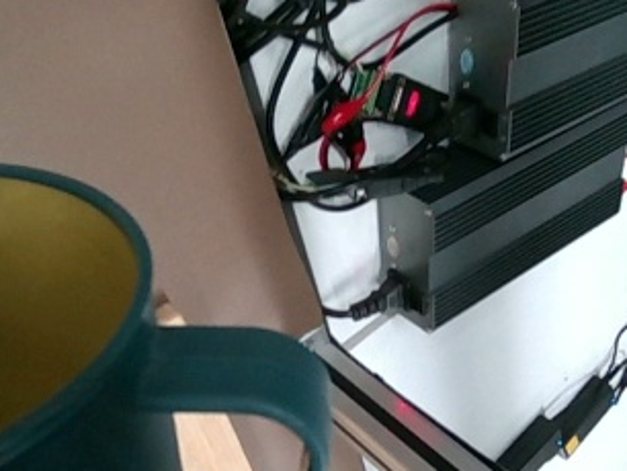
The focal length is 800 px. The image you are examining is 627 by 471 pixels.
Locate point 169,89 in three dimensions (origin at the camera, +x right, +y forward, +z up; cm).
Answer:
(-7.8, 44.7, 7.9)

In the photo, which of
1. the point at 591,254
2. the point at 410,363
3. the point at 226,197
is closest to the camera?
the point at 226,197

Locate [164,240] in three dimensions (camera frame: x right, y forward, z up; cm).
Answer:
(-8.8, 48.5, -0.4)

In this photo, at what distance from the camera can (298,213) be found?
1.809 ft

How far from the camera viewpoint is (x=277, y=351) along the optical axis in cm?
13.8

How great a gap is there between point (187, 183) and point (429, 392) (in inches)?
15.24

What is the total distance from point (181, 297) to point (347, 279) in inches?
5.90

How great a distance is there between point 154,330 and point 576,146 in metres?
0.559

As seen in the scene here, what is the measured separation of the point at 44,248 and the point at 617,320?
0.923m

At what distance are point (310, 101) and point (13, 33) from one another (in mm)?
193

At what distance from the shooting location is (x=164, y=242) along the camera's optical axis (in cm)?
48.5

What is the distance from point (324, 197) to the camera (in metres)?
0.528

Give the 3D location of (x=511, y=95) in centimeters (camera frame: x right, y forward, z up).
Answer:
(13.7, 55.2, 9.7)

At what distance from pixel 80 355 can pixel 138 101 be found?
0.955 ft

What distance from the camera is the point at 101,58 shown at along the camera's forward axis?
0.417 metres

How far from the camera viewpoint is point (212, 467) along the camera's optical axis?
0.571 meters

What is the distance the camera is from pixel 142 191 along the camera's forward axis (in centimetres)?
46.2

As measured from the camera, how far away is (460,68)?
0.574 metres

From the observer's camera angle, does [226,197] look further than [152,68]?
Yes

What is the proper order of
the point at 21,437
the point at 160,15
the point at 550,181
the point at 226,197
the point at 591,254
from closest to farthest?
the point at 21,437, the point at 160,15, the point at 226,197, the point at 550,181, the point at 591,254

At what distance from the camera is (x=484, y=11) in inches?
21.23

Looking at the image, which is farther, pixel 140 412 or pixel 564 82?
pixel 564 82
